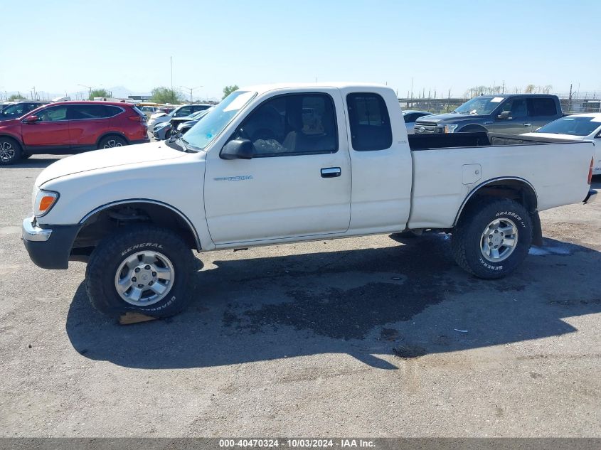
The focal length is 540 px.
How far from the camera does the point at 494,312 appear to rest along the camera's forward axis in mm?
5137

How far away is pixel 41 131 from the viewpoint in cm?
1534

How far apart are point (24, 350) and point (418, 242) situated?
504 centimetres

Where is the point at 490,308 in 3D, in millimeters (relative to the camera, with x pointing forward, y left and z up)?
(5219, -1837, -812)

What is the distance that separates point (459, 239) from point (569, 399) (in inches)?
95.1

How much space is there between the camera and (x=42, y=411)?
3.55 meters

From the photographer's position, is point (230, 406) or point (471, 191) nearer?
point (230, 406)

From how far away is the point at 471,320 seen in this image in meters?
4.95

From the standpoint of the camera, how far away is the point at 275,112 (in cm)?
512

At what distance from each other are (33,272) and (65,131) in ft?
34.3

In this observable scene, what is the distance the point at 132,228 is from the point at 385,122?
2.65 metres

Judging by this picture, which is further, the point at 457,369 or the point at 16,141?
the point at 16,141

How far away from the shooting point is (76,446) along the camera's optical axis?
126 inches

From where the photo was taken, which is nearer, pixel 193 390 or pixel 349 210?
pixel 193 390

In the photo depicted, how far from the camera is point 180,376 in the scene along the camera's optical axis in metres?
4.00

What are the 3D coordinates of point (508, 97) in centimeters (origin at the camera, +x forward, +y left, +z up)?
(1477, -569, 349)

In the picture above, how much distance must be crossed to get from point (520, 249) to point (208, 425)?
13.6ft

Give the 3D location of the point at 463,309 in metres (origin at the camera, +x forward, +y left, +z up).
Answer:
(5.20, -1.57, -0.82)

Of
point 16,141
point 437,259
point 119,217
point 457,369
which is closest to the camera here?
point 457,369

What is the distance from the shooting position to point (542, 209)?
6195 millimetres

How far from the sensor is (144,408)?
3605mm

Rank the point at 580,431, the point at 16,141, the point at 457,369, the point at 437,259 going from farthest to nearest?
the point at 16,141 > the point at 437,259 > the point at 457,369 > the point at 580,431

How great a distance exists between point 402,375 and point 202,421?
1.50 metres
